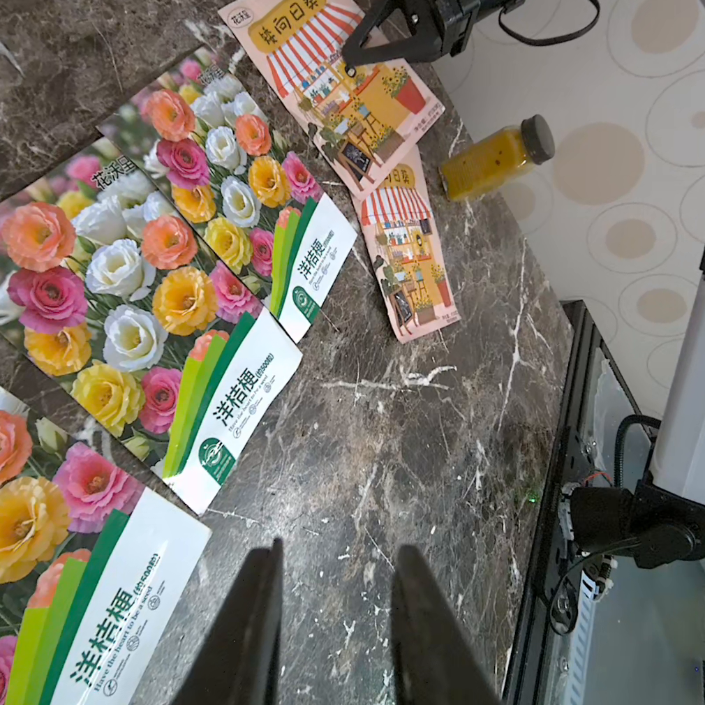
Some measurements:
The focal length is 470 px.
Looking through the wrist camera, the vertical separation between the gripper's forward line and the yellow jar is 0.8 cm up.
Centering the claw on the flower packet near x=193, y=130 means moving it 9.0 cm to the left and 4.4 cm up.
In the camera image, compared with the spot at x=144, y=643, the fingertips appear higher.
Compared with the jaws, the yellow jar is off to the right.
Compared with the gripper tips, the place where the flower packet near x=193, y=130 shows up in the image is higher.
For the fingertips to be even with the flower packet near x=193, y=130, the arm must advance 25.5 cm.
